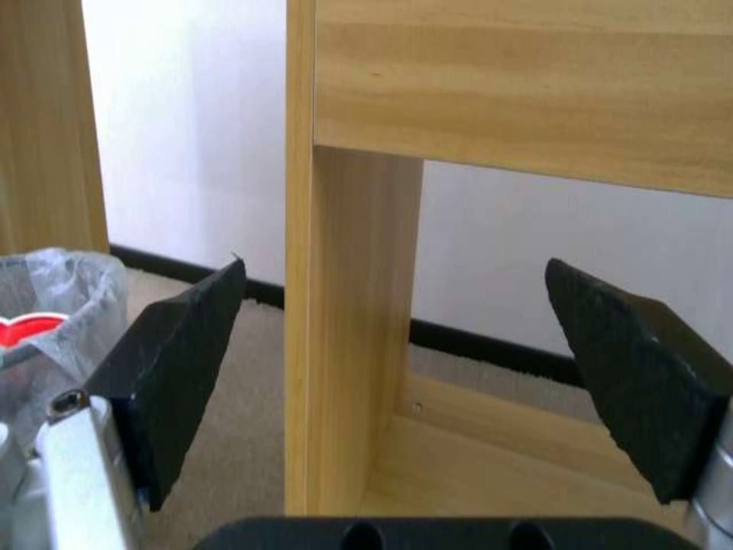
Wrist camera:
Out of point [146, 451] and point [418, 431], which one is the farther away?
Point [418, 431]
Along the viewing direction, how far away is point [688, 411]?
Approx. 0.076 meters
Camera distance of point [674, 72]?
Approx. 0.152 meters
Which is the far one, point [291, 473] or point [405, 45]?
Point [291, 473]
If I'm looking through this camera, how far away is point [592, 134]?
Approx. 0.165 meters
Tell me the distance between point [592, 134] and point [688, 411].
Approx. 0.118 meters
